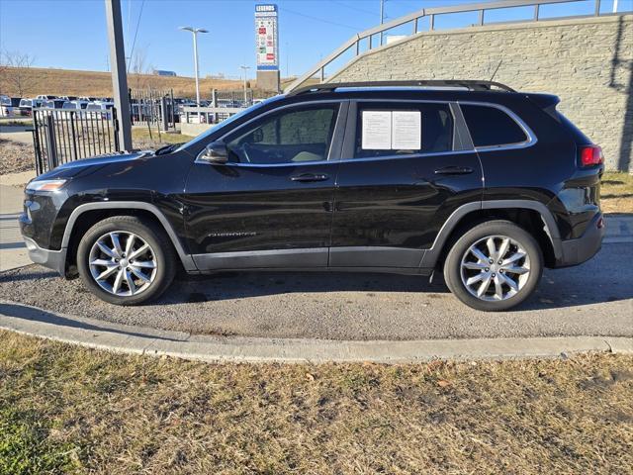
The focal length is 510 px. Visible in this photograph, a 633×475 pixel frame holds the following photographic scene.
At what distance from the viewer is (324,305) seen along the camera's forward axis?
181 inches

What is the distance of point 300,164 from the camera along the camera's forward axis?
4219 mm

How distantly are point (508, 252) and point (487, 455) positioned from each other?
2257mm

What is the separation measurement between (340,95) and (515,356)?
2469 mm

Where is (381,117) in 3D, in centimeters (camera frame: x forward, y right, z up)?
(429, 54, 101)

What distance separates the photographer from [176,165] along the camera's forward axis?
4230 mm

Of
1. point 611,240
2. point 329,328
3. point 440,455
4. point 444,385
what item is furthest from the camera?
point 611,240

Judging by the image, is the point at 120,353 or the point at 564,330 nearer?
the point at 120,353

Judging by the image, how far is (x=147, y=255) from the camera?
4.37 meters

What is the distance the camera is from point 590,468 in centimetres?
239

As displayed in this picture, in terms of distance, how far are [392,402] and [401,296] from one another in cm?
199

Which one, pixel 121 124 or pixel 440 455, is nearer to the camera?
pixel 440 455

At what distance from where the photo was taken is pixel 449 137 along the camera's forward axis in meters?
4.28

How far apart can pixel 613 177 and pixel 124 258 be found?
40.8ft

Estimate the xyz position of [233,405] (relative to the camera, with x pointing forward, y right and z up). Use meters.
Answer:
(2.88, -0.46, -0.94)

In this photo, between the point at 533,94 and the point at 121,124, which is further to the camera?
the point at 121,124

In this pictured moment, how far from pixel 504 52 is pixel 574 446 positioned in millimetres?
14583

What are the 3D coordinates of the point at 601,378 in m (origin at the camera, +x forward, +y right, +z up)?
(3.25, 1.81, -0.89)

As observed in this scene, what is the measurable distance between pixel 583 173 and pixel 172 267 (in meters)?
3.54

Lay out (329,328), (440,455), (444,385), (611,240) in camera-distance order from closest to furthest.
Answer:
(440,455), (444,385), (329,328), (611,240)

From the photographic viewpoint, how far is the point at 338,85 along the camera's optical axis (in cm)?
465

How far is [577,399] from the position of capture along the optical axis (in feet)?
9.84

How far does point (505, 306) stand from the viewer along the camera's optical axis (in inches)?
173
